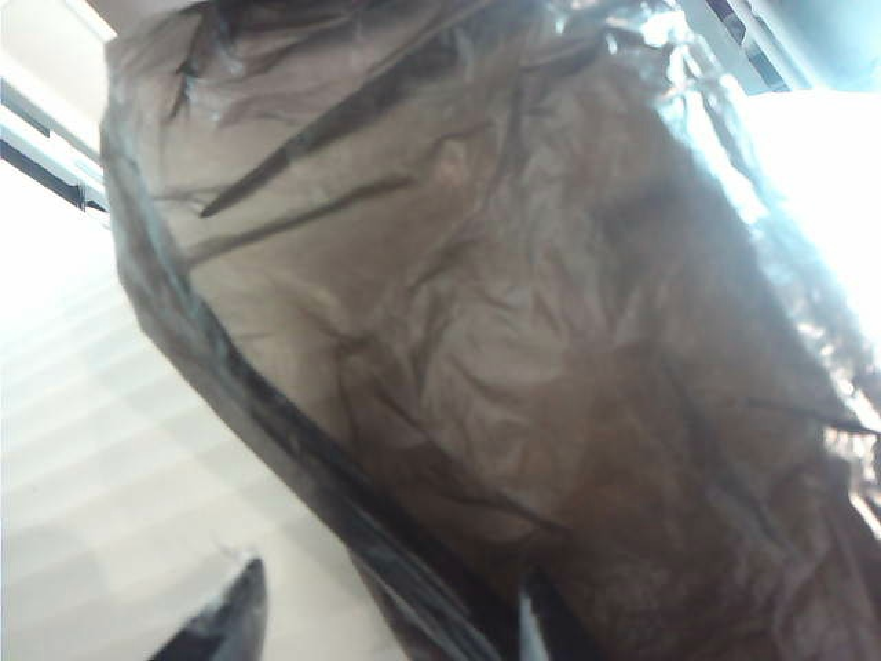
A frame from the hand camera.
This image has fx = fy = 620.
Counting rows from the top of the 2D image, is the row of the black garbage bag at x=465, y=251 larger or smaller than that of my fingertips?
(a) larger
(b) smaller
(b)
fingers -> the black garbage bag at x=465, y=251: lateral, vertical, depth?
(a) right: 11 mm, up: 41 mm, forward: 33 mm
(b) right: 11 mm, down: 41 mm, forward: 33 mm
(a)
